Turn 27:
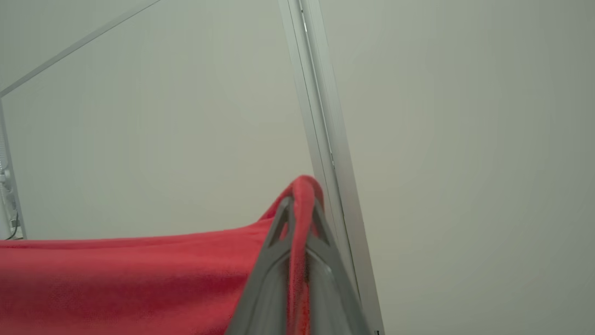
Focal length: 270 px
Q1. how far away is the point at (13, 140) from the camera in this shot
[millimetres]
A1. The camera sees the point at (13, 140) at a depth of 752 millimetres.

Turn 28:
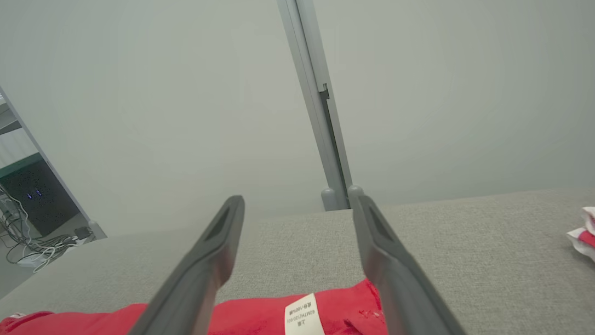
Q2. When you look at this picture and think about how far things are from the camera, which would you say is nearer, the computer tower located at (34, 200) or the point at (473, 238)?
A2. In this photo, of the computer tower located at (34, 200) and the point at (473, 238), the one closer to the camera is the point at (473, 238).

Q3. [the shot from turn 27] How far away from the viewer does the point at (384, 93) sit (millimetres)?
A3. In camera coordinates, the point at (384, 93) has a depth of 438 millimetres.

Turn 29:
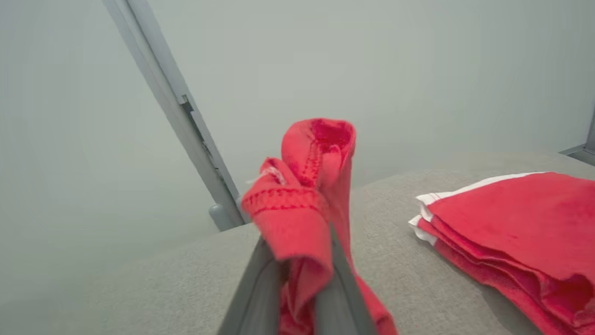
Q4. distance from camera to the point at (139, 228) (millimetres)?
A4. Relative to the camera, the point at (139, 228) sits at a depth of 641 millimetres.

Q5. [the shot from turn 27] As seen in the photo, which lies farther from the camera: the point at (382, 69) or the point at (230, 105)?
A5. Of the pair the point at (382, 69) and the point at (230, 105), the one farther out is the point at (230, 105).

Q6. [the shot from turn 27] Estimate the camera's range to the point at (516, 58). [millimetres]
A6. The point at (516, 58) is at a depth of 375 millimetres.

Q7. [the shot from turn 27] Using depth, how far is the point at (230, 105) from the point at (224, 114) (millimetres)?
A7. Straight-line distance, the point at (230, 105) to the point at (224, 114): 21 millimetres.

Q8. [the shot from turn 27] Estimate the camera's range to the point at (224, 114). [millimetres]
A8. The point at (224, 114) has a depth from the camera of 529 millimetres.

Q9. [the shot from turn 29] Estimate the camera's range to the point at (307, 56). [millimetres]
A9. Seen from the camera, the point at (307, 56) lies at a depth of 520 millimetres.

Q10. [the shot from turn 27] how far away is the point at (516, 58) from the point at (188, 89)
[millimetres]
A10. distance from the point at (188, 89) to the point at (516, 58) is roughly 554 millimetres

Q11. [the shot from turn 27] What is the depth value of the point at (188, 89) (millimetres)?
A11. The camera is separated from the point at (188, 89) by 549 millimetres.

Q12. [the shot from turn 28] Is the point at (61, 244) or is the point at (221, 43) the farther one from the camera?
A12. Measured from the camera, the farther of the point at (61, 244) and the point at (221, 43) is the point at (61, 244).

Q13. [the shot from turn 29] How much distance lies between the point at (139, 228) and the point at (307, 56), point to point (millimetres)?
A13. The distance of the point at (139, 228) from the point at (307, 56) is about 553 millimetres.

